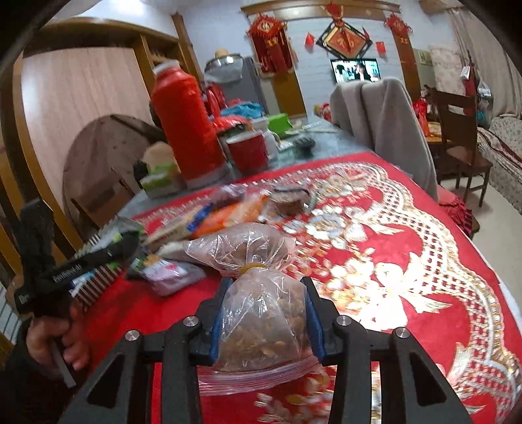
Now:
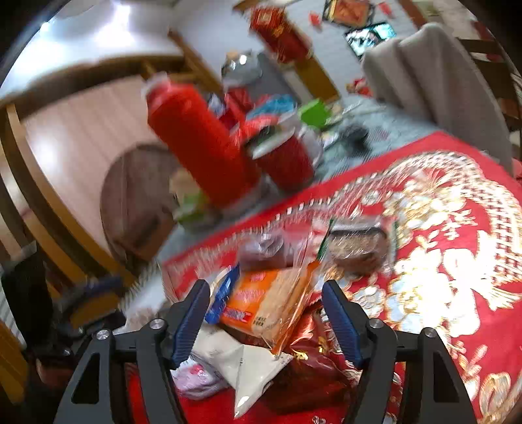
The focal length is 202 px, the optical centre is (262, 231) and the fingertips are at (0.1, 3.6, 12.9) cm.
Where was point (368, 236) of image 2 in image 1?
[298, 192]
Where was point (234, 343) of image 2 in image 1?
[207, 240]
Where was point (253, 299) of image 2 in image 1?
[221, 217]
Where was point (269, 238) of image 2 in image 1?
[235, 186]
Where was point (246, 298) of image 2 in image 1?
[215, 218]
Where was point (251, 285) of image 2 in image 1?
[219, 213]
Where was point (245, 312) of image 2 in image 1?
[215, 222]
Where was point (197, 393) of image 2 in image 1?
[170, 285]
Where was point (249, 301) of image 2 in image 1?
[218, 218]
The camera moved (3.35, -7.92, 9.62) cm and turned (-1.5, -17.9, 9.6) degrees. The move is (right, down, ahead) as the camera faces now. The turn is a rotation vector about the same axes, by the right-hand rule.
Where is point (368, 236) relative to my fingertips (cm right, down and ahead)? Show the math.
Match in image 1: (298, 192)
Lens distortion: noticeable, but triangulation still works here
With the camera's turn undone = (298, 192) rotated by (1.5, 17.9, -9.6) degrees = (361, 170)
Disparity in y = 170 − 236 = -66 px
Pixels from centre = 170 − 231 = -61 px
Depth = (focal length × move down − pixels from centre × move ahead) / disparity = (202 × (-7.92) − (-61) × 9.62) / (-66) = (-1599.84 − (-586.82)) / (-66) = -1013.02 / (-66) = 15.3 cm
Right of the camera ≈ 9.0 cm
Down from the camera ≈ 0.4 cm
From the fingertips = (right, down, depth) − fingertips = (9.0, 0.4, 15.3) − (0.1, 3.6, 12.9) = (8.9, -3.2, 2.4) cm
Between the fingers? no
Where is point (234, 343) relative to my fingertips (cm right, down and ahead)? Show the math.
Match in image 1: (207, 240)
Lens distortion: too large to triangulate
Estimated depth ≈ 13.9 cm
Right of the camera ≈ -2.2 cm
Down from the camera ≈ 8.8 cm
From the fingertips = (right, down, depth) − fingertips = (-2.2, 8.8, 13.9) − (0.1, 3.6, 12.9) = (-2.3, 5.2, 1.0) cm
Between the fingers? no
